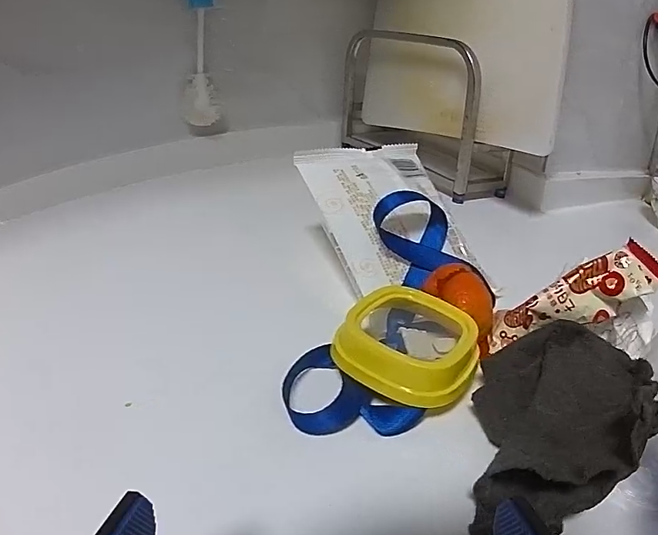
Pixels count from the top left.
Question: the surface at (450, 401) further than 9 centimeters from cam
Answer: Yes.

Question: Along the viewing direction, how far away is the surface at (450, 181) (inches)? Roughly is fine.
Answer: It's roughly 19 inches from the lens.

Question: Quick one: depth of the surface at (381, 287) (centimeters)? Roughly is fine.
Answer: The depth is 28 centimeters.

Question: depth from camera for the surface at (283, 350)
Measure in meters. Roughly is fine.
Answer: The surface at (283, 350) sits about 0.26 meters away.

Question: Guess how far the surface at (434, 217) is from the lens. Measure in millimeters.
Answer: About 296 millimeters.

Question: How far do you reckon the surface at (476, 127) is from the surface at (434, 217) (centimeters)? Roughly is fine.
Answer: About 20 centimeters, straight-line.

